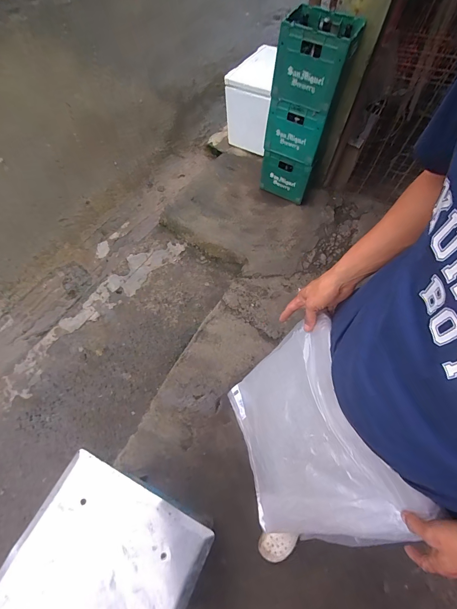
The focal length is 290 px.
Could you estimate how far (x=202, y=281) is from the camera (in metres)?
1.757

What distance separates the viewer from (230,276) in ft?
5.723

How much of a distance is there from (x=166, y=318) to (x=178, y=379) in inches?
17.51

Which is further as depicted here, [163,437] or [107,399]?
[107,399]

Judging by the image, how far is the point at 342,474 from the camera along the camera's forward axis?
51.1 cm

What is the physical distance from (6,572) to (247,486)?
75.4cm

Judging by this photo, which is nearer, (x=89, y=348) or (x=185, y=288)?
(x=89, y=348)

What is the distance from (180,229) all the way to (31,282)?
0.983 metres

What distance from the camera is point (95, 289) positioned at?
5.703 ft

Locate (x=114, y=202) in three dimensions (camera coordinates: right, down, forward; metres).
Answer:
(-0.796, -0.705, 2.009)

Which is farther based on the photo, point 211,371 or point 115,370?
point 115,370

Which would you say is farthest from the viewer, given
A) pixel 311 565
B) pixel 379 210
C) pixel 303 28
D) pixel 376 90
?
pixel 379 210

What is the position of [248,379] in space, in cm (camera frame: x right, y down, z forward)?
(4.9, 18.9, 73.5)

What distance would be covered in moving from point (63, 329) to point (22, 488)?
74.4 cm

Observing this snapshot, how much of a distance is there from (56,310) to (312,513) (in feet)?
5.432

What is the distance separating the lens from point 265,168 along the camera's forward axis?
5.839 ft

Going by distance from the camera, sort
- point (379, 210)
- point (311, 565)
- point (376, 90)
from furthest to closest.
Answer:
point (379, 210)
point (376, 90)
point (311, 565)

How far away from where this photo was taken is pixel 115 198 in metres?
2.026

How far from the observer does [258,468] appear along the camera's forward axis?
681 mm

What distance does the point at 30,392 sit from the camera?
1.432 m

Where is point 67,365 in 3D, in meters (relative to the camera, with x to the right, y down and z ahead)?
(-0.844, 0.317, 1.503)

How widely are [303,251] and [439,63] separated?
3.121 feet

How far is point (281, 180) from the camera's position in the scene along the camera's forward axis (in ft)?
5.855
